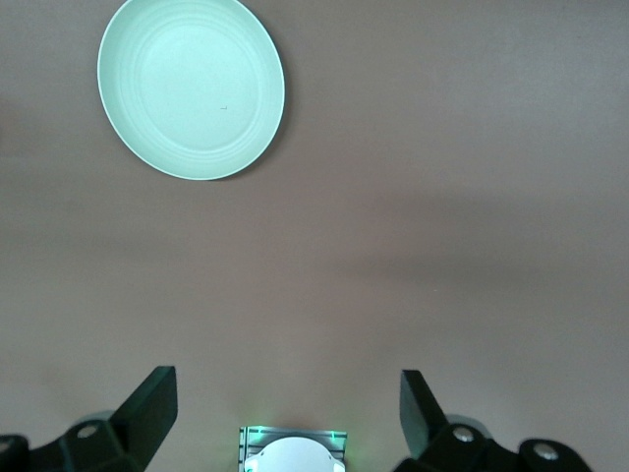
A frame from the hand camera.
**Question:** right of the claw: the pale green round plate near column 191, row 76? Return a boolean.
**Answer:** false

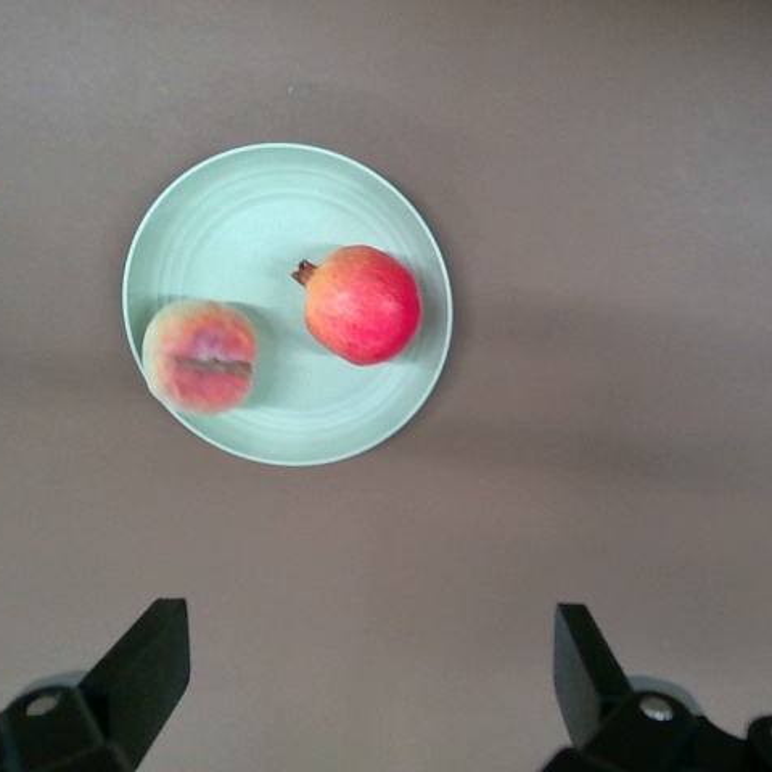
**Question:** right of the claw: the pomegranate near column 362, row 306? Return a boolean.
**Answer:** false

